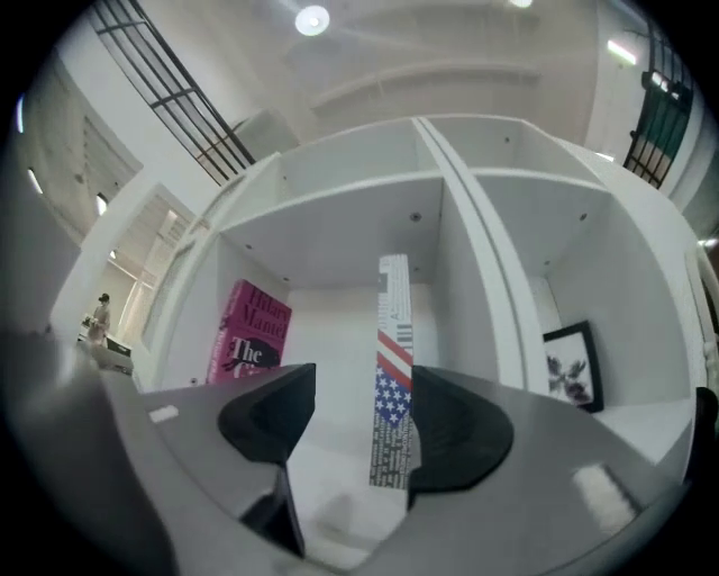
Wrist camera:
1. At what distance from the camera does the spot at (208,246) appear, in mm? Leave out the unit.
246
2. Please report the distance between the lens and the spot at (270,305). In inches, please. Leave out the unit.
14.1
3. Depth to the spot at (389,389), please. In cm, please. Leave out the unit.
14.5
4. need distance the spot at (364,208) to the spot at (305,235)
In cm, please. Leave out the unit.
11.5
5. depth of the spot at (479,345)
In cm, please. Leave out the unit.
11.0
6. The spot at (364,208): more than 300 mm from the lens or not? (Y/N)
N.
